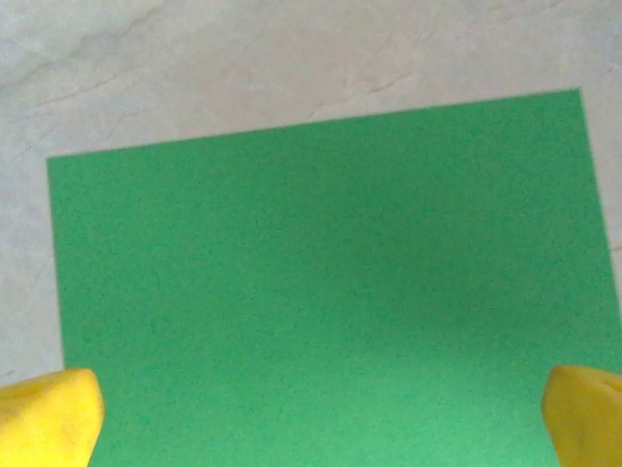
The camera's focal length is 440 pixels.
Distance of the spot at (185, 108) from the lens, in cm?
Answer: 15.7 centimeters.
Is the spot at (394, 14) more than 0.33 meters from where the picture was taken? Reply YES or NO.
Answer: NO.
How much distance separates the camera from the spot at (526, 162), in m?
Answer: 0.152 meters.
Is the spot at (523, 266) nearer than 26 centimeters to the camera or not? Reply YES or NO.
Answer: YES.
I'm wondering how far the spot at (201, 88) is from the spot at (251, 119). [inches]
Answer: 0.9 inches.
